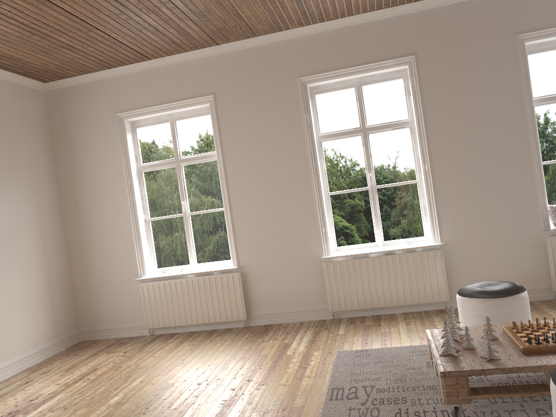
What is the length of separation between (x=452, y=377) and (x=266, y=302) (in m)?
2.98

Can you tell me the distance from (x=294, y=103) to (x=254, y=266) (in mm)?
1827

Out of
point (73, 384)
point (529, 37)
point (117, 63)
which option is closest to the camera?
point (73, 384)

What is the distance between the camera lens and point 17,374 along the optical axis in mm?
4713

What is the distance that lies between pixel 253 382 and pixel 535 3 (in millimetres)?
4346

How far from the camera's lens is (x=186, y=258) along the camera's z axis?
5.70 meters

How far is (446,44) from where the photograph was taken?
4.82 meters

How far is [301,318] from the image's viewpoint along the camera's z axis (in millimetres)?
5207

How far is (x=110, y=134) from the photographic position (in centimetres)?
561

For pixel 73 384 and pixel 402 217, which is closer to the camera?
pixel 73 384

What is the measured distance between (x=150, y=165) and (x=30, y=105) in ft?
4.86

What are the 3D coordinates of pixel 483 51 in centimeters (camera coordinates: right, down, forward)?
(203, -155, 475)

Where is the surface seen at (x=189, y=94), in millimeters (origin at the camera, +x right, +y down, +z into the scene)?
(-994, -1274, 5392)

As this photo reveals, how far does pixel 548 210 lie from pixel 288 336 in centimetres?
285

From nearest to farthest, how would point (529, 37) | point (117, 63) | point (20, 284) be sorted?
point (529, 37), point (20, 284), point (117, 63)

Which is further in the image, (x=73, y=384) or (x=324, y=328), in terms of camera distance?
(x=324, y=328)

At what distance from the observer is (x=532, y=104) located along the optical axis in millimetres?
4703

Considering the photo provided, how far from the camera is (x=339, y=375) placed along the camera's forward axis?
3478 mm

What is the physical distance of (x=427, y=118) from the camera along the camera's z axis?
4882 millimetres

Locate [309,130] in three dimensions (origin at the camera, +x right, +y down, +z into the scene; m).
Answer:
(0.33, -0.84, 5.14)

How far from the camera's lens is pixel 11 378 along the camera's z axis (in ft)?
15.1

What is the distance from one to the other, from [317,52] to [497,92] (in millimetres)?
1845

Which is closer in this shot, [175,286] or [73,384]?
[73,384]
